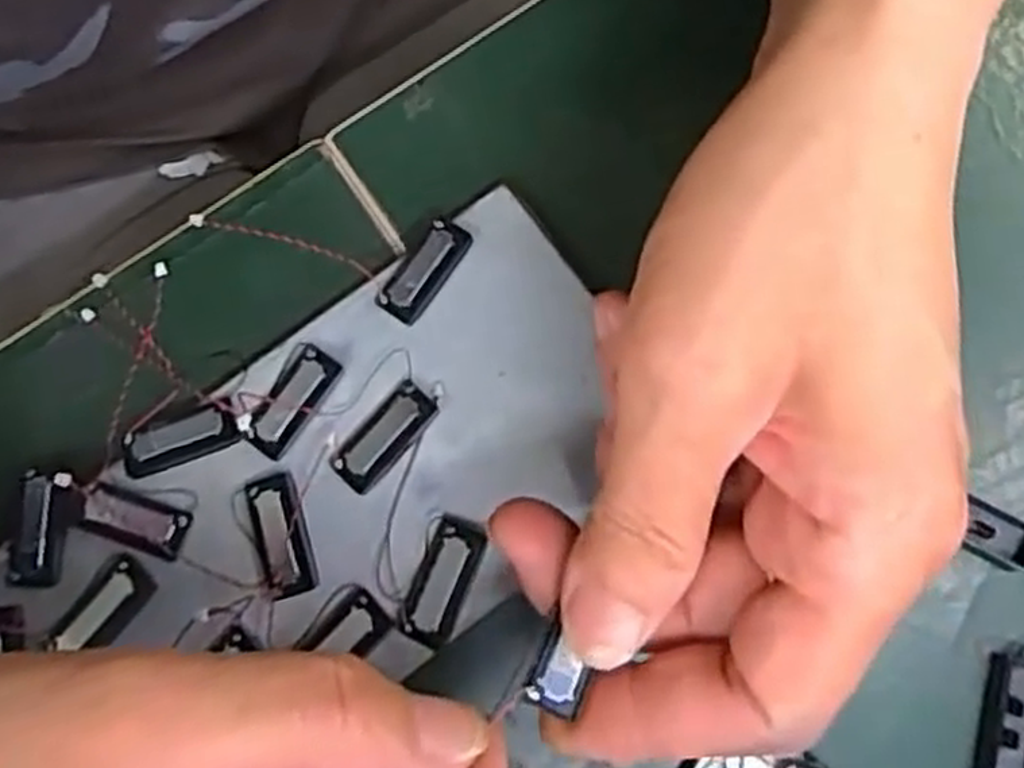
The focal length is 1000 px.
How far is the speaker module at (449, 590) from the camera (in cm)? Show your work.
Edges: (467, 520), (418, 642)
Actual size ≈ 3.0 cm
Size in pixels = √((467 − 418)² + (642 − 520)²) = 131 px
Depth = focal length × actual size / size in pixels = 1000 × 3.0 / 131 = 22.9 cm
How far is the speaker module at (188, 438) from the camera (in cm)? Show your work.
Edges: (122, 463), (236, 416)
Actual size ≈ 3.0 cm
Size in pixels = √((236 − 122)² + (463 − 416)²) = 123 px
Depth = focal length × actual size / size in pixels = 1000 × 3.0 / 123 = 24.4 cm
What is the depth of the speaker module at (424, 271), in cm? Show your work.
Edges: (457, 224), (390, 315)
Actual size ≈ 2.8 cm
Size in pixels = √((457 − 390)² + (315 − 224)²) = 113 px
Depth = focal length × actual size / size in pixels = 1000 × 2.8 / 113 = 24.8 cm
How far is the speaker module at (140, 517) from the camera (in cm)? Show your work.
Edges: (81, 501), (184, 539)
Actual size ≈ 2.6 cm
Size in pixels = √((184 − 81)² + (539 − 501)²) = 110 px
Depth = focal length × actual size / size in pixels = 1000 × 2.6 / 110 = 23.6 cm
